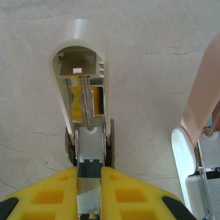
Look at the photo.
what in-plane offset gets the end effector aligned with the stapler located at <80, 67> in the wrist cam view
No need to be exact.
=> Left by 0cm and up by 6cm
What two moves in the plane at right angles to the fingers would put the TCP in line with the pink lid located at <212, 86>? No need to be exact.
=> Right by 4cm and up by 5cm
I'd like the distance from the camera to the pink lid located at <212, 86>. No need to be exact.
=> 7cm
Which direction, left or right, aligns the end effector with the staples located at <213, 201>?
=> Right
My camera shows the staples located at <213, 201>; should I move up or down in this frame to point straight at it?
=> Down
